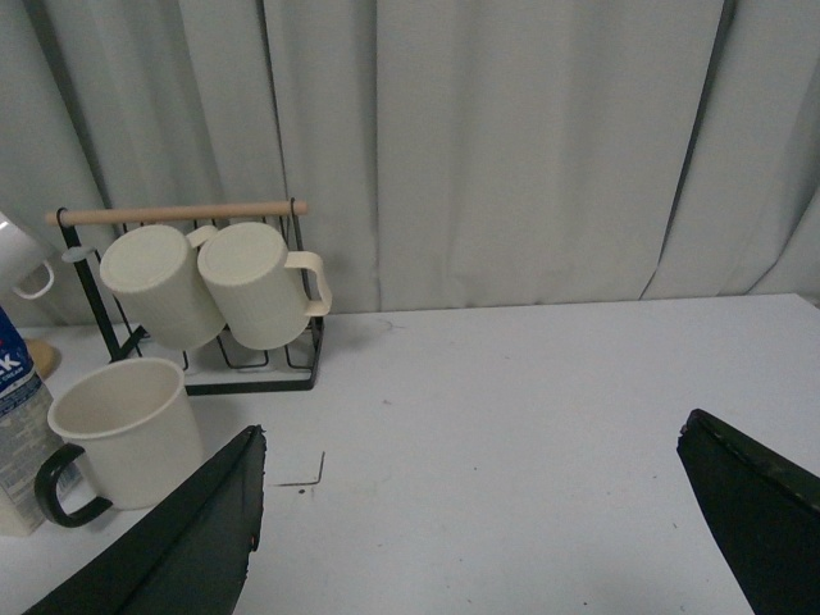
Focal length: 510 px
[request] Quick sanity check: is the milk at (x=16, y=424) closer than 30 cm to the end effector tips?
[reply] No.
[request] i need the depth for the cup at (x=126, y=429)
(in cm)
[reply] 35.0 cm.
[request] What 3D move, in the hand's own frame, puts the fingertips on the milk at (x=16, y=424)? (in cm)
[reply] 28.2 cm to the left; 17.2 cm down; 18.8 cm forward.
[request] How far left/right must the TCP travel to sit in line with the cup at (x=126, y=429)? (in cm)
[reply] 20.5 cm to the left.
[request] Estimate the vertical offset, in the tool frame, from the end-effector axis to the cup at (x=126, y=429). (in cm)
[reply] 17.5 cm down.
